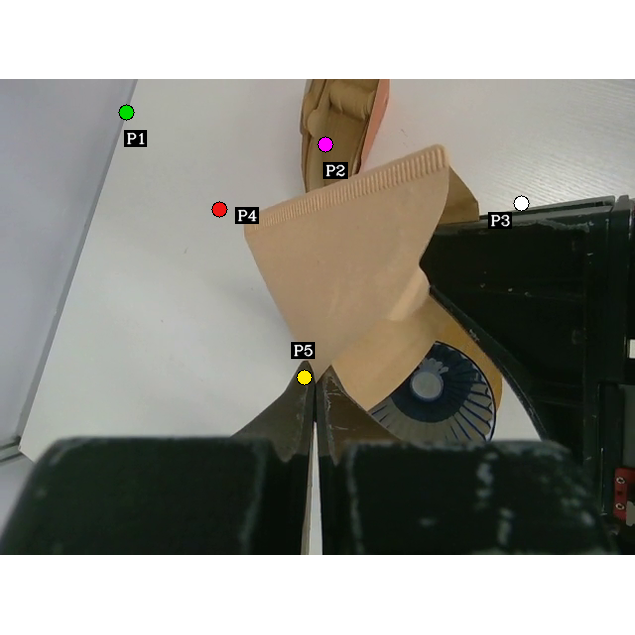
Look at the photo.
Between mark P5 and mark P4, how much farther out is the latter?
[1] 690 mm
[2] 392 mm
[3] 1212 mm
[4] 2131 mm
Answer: [2]
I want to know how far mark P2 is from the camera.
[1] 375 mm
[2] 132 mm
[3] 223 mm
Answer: [1]
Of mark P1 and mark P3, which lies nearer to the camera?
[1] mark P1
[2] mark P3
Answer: [2]
